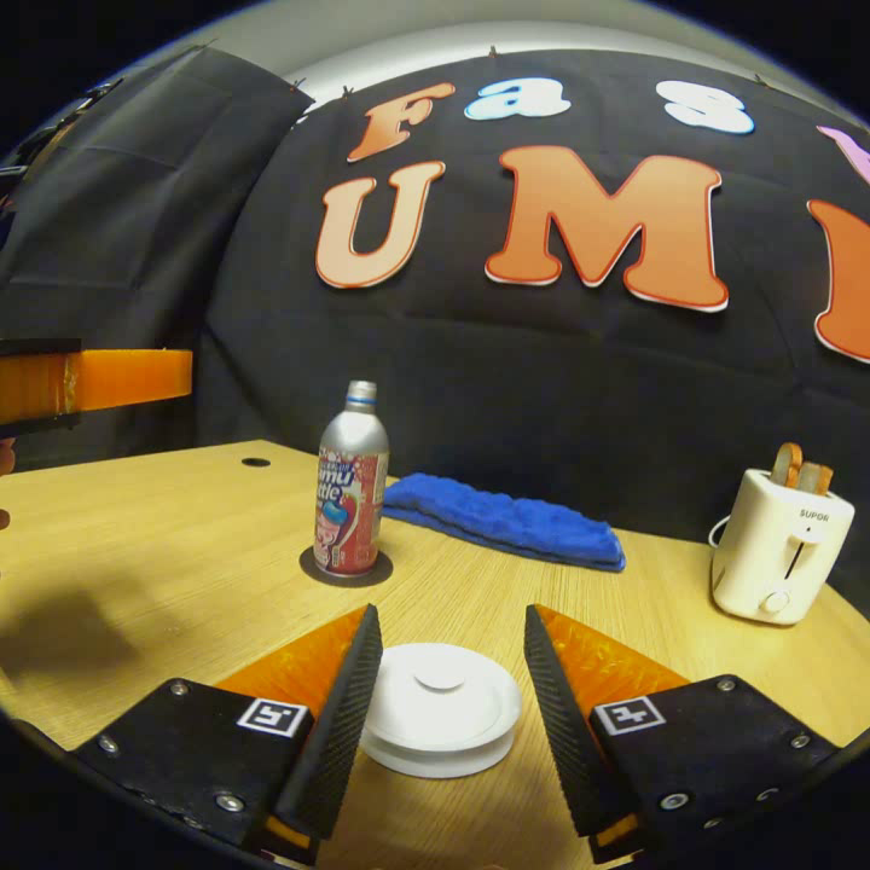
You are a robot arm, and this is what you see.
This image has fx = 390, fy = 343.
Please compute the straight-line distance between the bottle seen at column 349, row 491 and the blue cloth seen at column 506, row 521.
roughly 25.4 cm

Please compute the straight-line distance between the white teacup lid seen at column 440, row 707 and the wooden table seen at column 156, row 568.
roughly 31.3 cm

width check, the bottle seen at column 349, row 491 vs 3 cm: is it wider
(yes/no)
yes

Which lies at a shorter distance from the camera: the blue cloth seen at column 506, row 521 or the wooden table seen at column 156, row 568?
The wooden table is the nearer one.

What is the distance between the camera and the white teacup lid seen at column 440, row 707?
Looks like 13.2 cm.

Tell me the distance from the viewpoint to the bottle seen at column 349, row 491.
I'd say 32.9 cm.

